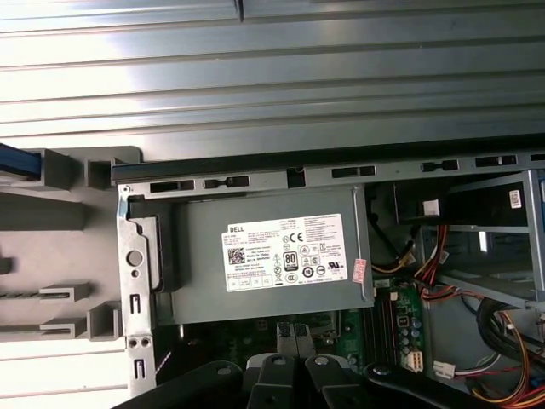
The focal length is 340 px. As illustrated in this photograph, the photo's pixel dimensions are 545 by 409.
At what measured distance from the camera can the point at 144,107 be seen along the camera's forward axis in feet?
1.23

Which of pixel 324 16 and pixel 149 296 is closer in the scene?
pixel 149 296

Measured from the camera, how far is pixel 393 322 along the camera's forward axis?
348 millimetres

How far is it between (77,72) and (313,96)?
10.59 inches

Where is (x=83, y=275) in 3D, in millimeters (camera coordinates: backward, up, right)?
(-362, -72, -204)

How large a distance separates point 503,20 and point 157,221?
44.8 cm

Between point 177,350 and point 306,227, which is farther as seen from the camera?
point 177,350

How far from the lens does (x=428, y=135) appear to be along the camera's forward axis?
1.244ft

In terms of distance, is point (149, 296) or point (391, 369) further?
point (149, 296)

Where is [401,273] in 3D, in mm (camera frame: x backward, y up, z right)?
(-346, -67, 133)

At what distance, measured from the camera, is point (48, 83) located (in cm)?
37.5

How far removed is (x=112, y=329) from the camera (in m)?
0.34

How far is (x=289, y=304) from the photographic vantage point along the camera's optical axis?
0.702 feet

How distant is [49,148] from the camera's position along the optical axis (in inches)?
14.46

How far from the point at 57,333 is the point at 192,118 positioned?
0.26m

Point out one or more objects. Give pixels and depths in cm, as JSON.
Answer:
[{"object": "grey plastic fixture", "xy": [60, 256], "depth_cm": 36.2}]

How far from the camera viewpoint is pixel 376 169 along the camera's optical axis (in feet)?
0.69

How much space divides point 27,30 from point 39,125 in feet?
0.36
